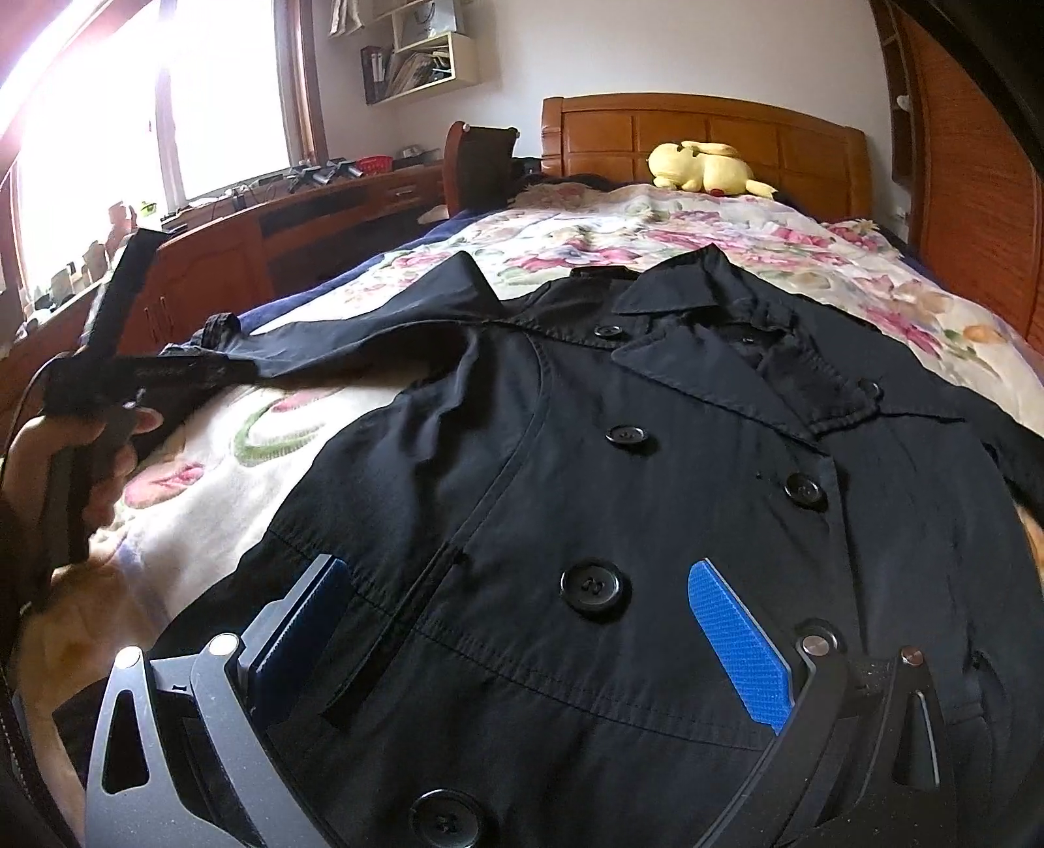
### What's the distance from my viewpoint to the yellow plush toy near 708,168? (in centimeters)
114.3

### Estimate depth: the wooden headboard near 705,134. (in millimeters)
1199

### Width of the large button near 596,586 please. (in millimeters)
22

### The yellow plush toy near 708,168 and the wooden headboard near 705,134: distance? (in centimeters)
26.4

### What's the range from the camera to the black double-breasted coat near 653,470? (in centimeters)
18.3

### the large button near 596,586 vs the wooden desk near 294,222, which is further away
wooden desk

